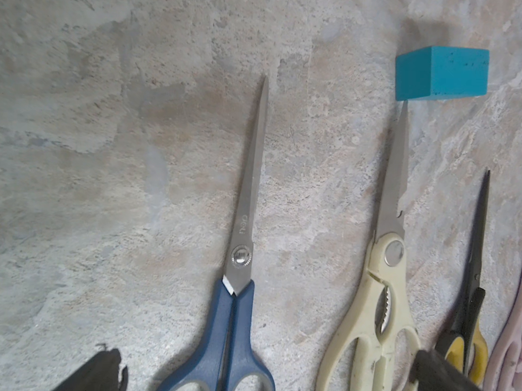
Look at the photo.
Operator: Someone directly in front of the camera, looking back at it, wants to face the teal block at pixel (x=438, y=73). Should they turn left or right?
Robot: left
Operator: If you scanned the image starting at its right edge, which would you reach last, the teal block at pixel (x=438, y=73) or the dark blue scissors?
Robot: the dark blue scissors
